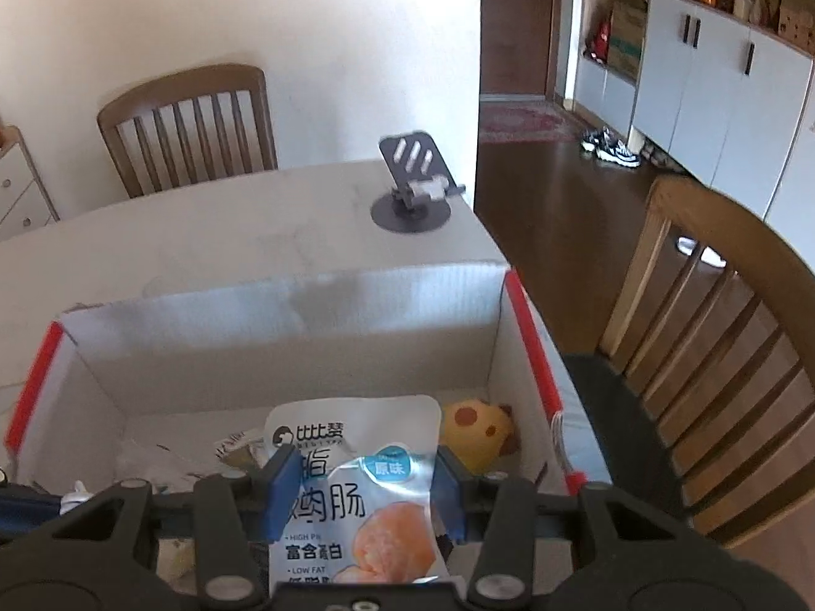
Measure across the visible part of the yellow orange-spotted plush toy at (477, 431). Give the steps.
Actual size ≈ 4.1 cm
Opposite edges: (445, 405), (503, 453)
Size in pixels = √((503 - 445)² + (453 - 405)²) = 75 px
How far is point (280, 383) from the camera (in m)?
0.30
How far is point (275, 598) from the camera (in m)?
0.05
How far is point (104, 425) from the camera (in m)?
0.28
